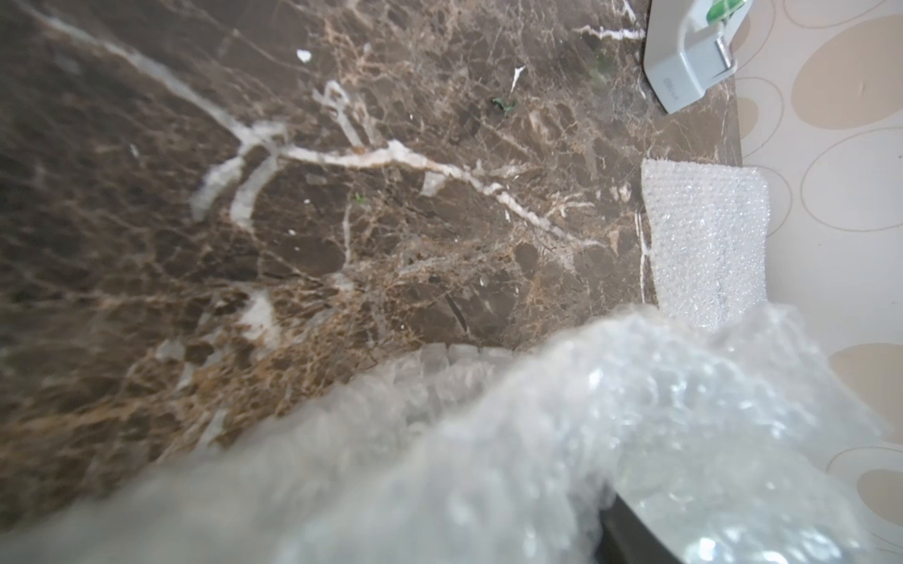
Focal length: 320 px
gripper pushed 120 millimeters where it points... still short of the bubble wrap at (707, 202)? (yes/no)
yes
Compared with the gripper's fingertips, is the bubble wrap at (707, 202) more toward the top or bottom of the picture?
top
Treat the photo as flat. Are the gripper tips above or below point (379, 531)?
above
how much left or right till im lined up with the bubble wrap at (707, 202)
9.3 inches right
